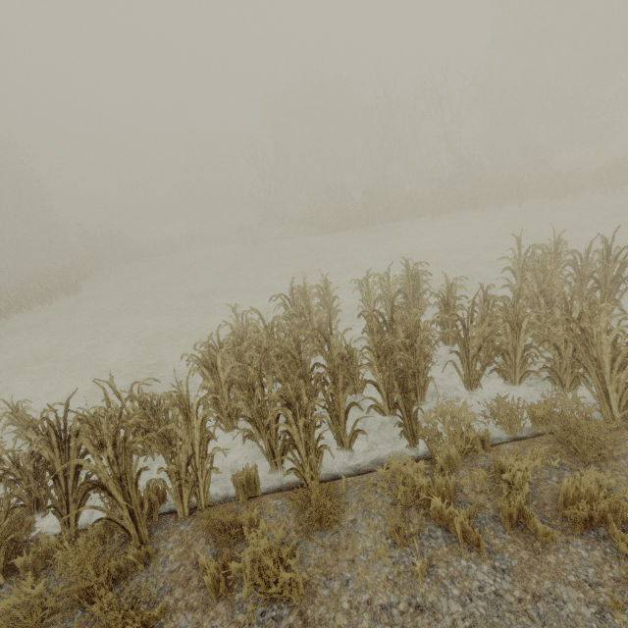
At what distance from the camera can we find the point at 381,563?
313 centimetres

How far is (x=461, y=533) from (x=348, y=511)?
1224 mm

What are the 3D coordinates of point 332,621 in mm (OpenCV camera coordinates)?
(161, 2736, 2793)

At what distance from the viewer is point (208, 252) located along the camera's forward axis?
32.1m

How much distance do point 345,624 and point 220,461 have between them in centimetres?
336

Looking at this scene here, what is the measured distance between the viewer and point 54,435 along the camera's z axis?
4371mm

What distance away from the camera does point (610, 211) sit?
15961mm

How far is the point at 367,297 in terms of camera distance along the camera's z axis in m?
8.64

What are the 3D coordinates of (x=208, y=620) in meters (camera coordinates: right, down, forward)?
(-1.00, 2.91, 2.98)

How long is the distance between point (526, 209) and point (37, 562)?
25.9 meters

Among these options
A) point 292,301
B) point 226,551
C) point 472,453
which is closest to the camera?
point 226,551

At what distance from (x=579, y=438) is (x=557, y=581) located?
1.59m

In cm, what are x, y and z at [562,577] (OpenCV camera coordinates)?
(219, 232, 276)

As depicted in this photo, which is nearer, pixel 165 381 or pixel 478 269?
pixel 165 381

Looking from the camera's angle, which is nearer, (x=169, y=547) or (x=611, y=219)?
(x=169, y=547)

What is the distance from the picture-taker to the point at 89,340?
1355cm

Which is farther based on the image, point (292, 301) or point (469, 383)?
point (292, 301)

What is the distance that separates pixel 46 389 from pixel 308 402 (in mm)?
10317

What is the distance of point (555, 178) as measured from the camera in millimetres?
20016

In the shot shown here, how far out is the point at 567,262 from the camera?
7496 mm

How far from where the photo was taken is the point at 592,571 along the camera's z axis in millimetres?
2764

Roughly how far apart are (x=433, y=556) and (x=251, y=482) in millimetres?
2493

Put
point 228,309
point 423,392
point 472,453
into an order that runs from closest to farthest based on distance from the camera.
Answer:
1. point 472,453
2. point 423,392
3. point 228,309
